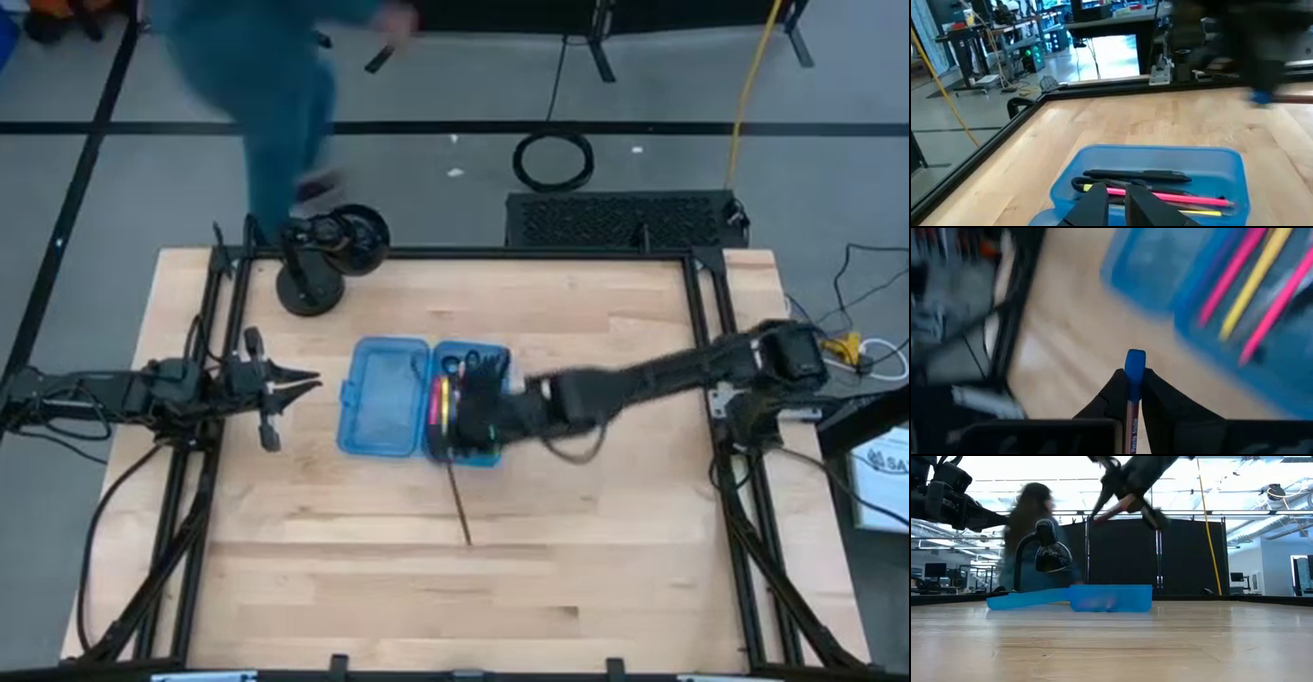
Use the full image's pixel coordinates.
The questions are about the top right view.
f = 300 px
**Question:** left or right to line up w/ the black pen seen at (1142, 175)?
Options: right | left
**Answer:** right

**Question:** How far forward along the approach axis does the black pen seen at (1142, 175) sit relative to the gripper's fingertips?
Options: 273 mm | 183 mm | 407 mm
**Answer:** 273 mm

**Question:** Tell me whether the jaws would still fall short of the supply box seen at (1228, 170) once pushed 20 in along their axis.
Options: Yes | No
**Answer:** No

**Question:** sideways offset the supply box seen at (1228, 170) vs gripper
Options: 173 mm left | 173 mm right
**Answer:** 173 mm right

